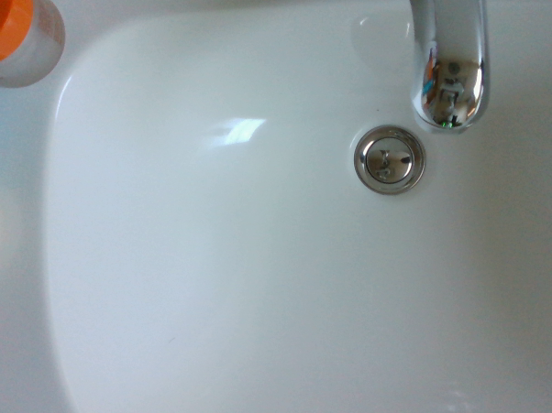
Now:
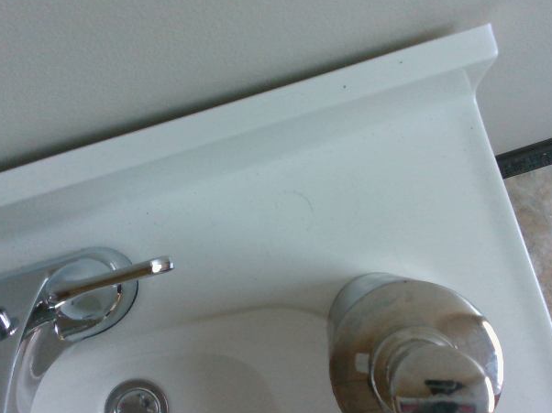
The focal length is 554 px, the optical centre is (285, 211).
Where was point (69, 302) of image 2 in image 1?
out of view
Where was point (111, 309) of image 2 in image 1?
out of view
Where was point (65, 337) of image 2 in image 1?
out of view
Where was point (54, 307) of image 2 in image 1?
out of view
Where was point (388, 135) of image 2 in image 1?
out of view
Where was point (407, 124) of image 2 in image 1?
out of view
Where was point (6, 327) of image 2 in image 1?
out of view
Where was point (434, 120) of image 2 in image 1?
out of view
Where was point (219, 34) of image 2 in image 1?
out of view
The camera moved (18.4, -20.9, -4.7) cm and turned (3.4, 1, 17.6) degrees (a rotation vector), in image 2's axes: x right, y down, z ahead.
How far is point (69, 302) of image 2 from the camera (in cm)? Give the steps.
Same point in image 1: out of view, so can't triangulate
Depth by eye ≈ 28.9 cm
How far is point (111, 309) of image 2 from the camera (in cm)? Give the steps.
Same point in image 1: out of view, so can't triangulate
Depth by eye ≈ 31.9 cm
